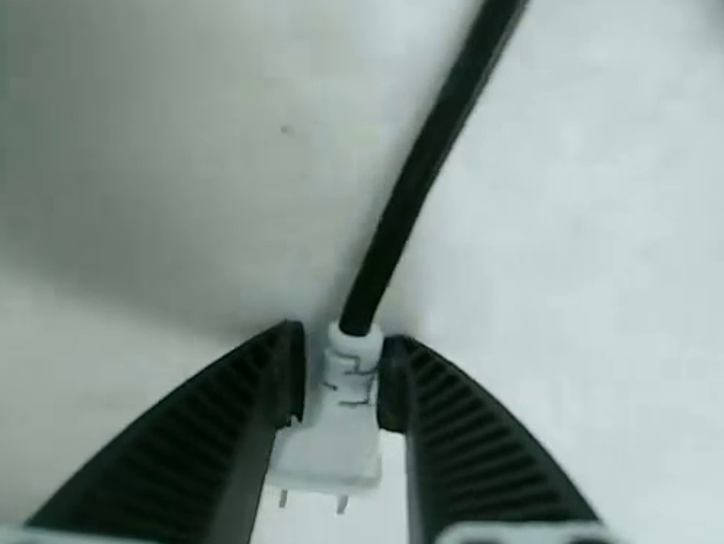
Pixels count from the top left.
(1) Could you work out the distance between the spot at (99, 110) and the spot at (251, 131), in millimetres? Just the number.
Solution: 26
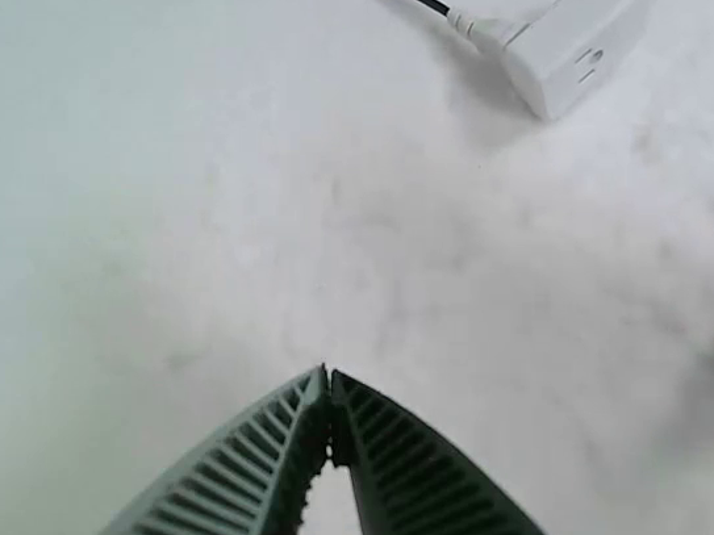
(2) Could you work out the distance between the spot at (522, 145) and the spot at (38, 533), in millimetres? Just the number.
Solution: 192
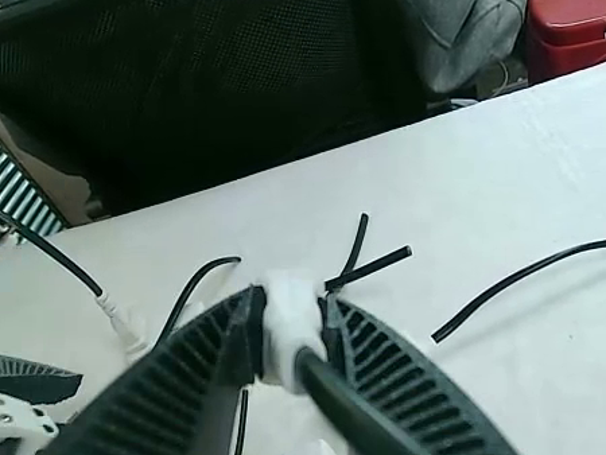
(3) Could you work out the distance between the spot at (373, 217) and the spot at (66, 362), in millimetres? Just the number.
Solution: 225
